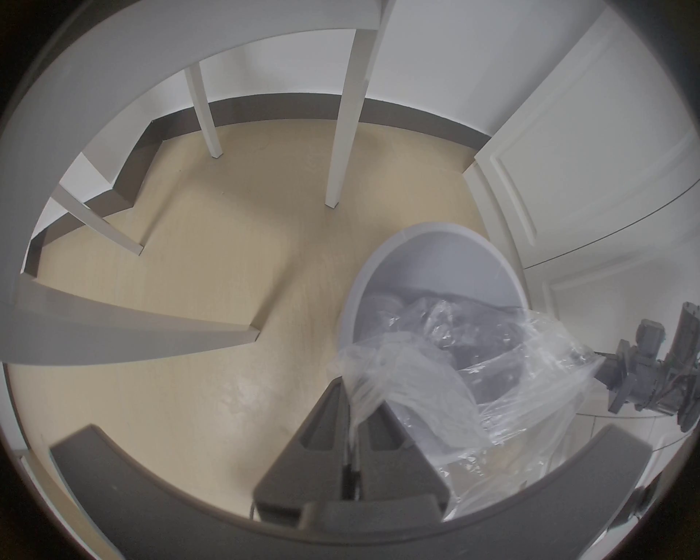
As far as I can tell, point column 224, row 219 is 15in from the camera.
The depth of point column 308, row 133 is 19in.
Point column 391, row 212 has a depth from the camera of 18in.
Of point column 245, row 236 and point column 362, row 172, the one farther from the camera is point column 362, row 172.
From the lens, point column 244, row 319 is about 13in away.
Point column 373, row 224 sits 17in from the camera.
